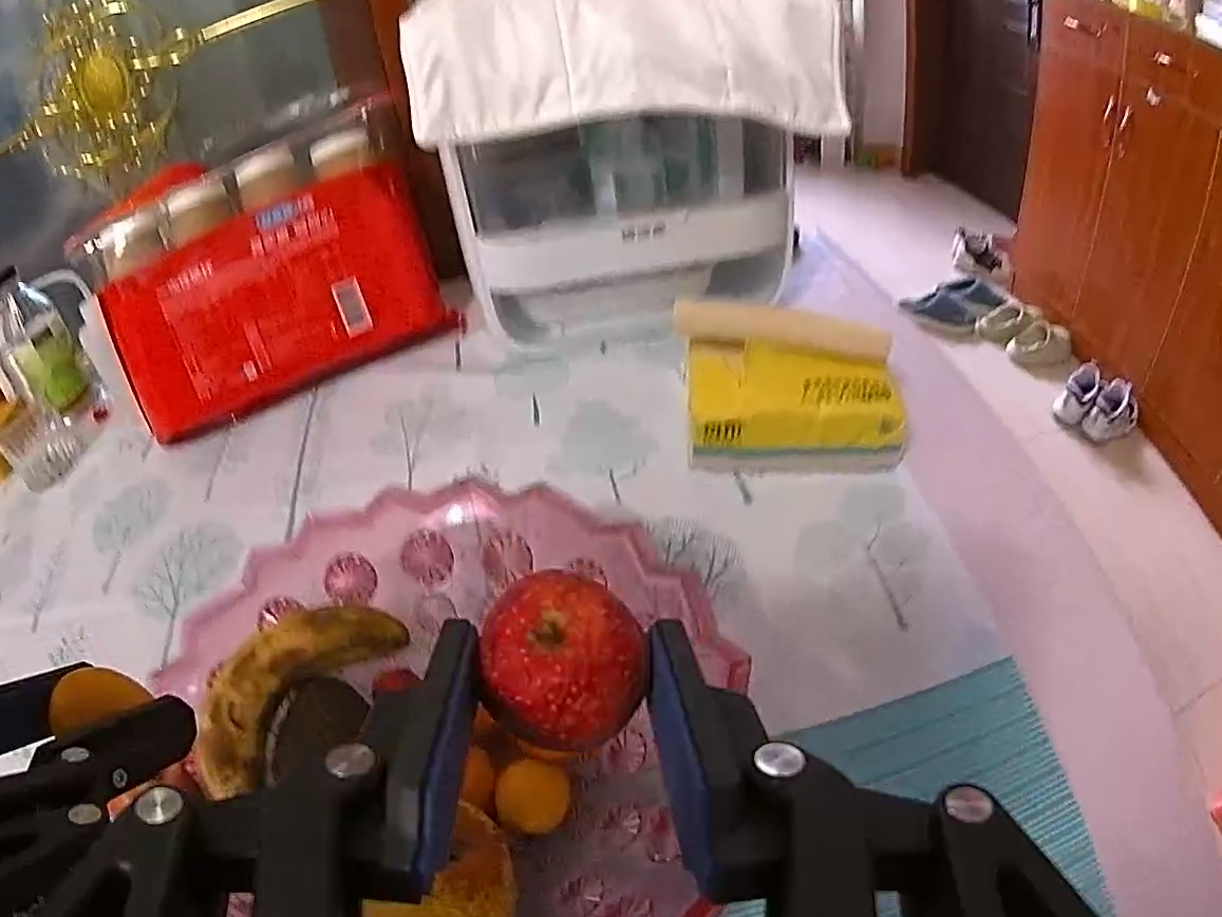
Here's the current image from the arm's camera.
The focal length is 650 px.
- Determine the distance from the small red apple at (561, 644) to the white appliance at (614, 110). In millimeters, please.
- 344 millimeters.
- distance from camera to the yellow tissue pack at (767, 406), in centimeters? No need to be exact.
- 36 centimeters.
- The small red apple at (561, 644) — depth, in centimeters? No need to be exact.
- 10 centimeters.
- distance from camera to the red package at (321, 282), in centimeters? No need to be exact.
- 49 centimeters.
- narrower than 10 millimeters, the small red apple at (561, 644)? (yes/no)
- No.
